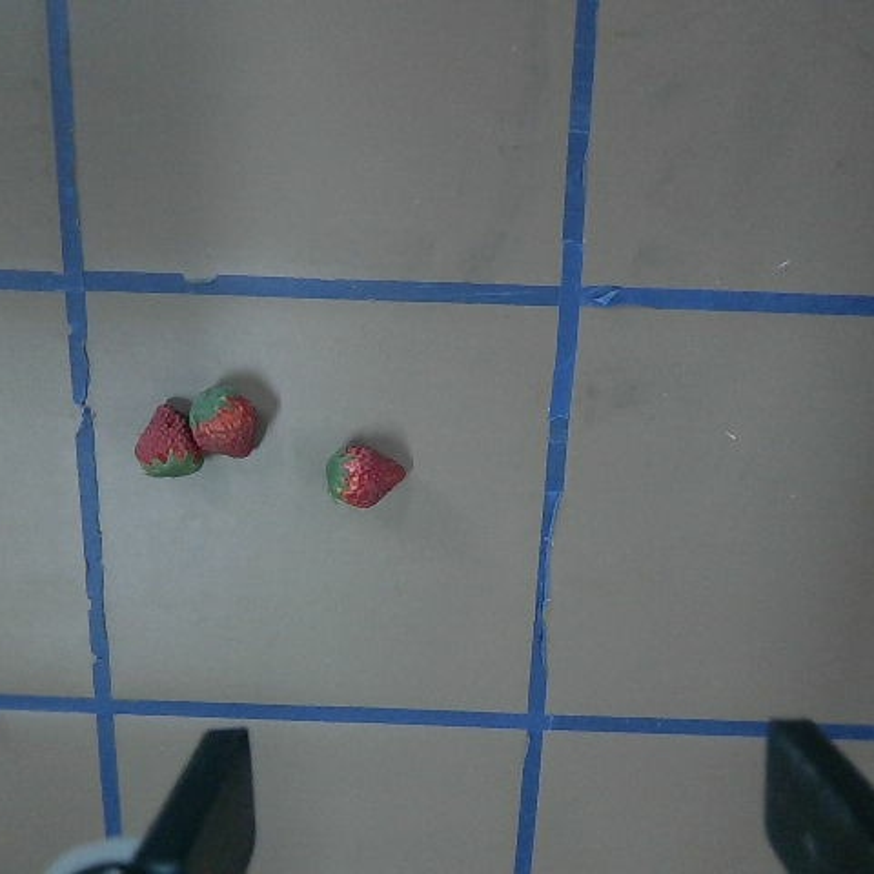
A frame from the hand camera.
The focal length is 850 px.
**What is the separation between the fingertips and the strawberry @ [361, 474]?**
The strawberry @ [361, 474] lies roughly 10.1 inches from the fingertips.

